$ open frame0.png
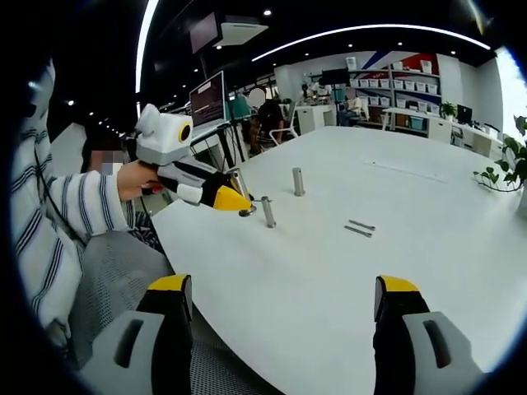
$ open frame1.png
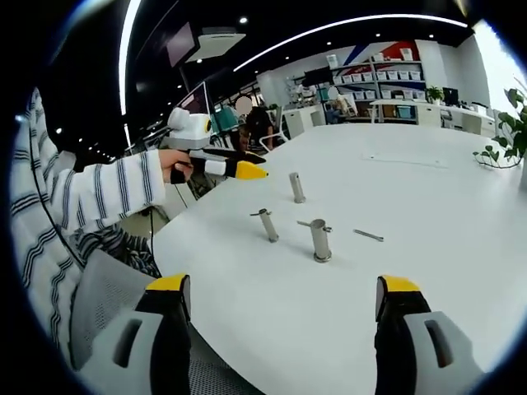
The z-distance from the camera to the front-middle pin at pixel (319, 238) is 21 cm.
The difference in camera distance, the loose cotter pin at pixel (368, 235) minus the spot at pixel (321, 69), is -265 cm.
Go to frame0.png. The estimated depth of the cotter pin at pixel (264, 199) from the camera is 30 cm.
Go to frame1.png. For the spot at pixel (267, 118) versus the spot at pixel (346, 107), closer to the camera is the spot at pixel (267, 118).
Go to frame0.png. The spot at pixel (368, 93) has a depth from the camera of 376 cm.
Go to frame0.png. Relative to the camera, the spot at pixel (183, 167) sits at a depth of 23 cm.
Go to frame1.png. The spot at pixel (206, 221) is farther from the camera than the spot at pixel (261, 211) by 15 cm.
